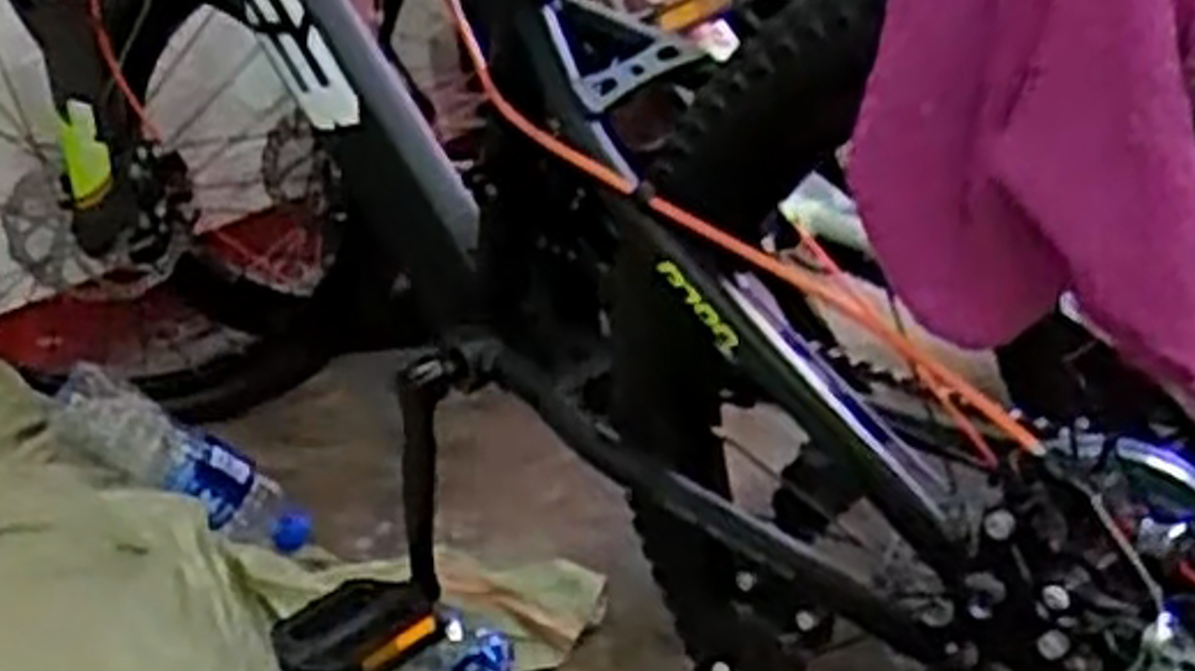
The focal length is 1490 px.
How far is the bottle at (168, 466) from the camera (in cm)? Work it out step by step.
Edges: (58, 388), (308, 543)
Actual size ≈ 23.5 cm
Size in pixels = √((308 − 58)² + (543 − 388)²) = 294 px
Distance from the camera = focal length × actual size ÷ size in pixels = 1490 × 23.5 ÷ 294 = 119.1 cm
